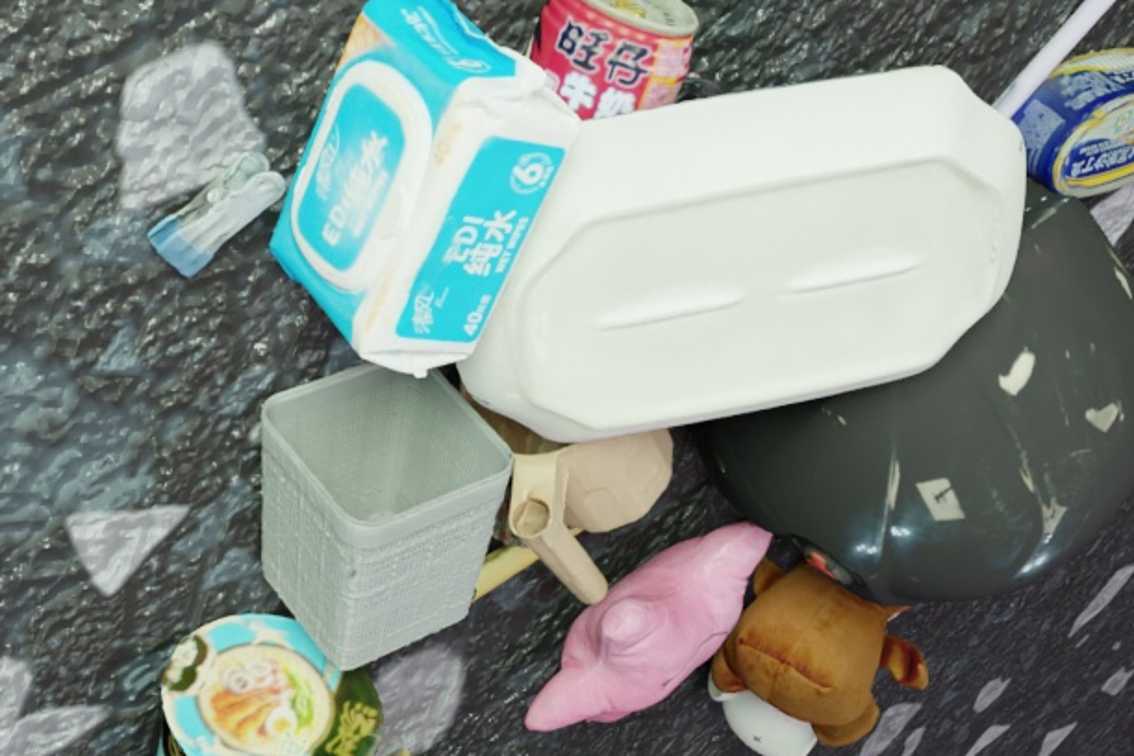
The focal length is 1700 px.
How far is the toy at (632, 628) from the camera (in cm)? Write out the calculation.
Endpoints: (536, 732), (764, 529)
Real size ≈ 19.1 cm
Size in the image = √((764 - 536)² + (732 - 529)²) = 305 px
Depth = focal length · real size / size in the image = 1700 · 19.1 / 305 = 106.5 cm
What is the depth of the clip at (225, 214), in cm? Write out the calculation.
Endpoints: (160, 255), (268, 160)
Real size ≈ 5.7 cm
Size in the image = √((268 - 160)² + (255 - 160)²) = 144 px
Depth = focal length · real size / size in the image = 1700 · 5.7 / 144 = 67.3 cm
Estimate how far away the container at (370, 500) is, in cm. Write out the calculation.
Endpoints: (368, 364), (368, 664)
Real size ≈ 14.1 cm
Size in the image = 664 - 364 = 300 px
Depth = focal length · real size / size in the image = 1700 · 14.1 / 300 = 79.9 cm
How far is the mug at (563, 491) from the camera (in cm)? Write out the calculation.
Endpoints: (476, 401), (476, 598)
Real size ≈ 9.8 cm
Size in the image = 598 - 401 = 197 px
Depth = focal length · real size / size in the image = 1700 · 9.8 / 197 = 84.6 cm
